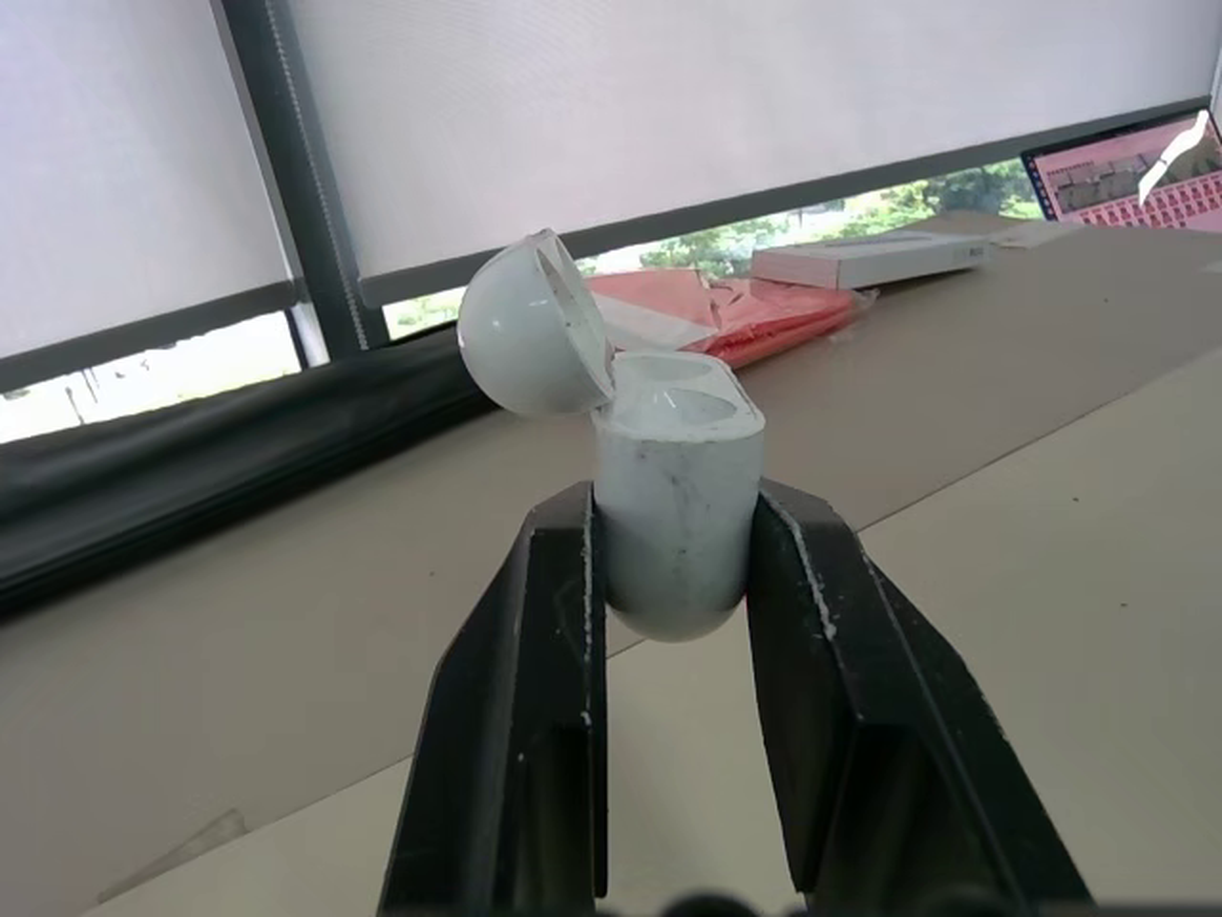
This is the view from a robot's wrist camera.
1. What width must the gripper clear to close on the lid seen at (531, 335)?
0.7 in
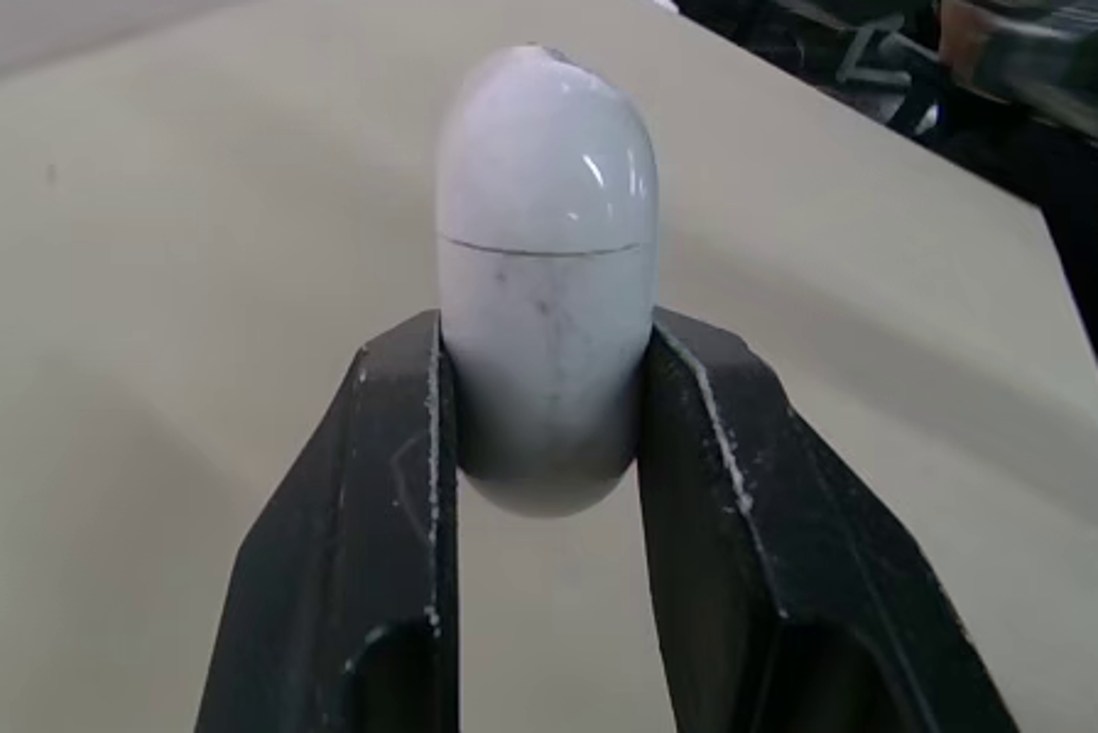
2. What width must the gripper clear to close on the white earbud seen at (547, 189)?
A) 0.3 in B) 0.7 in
B)
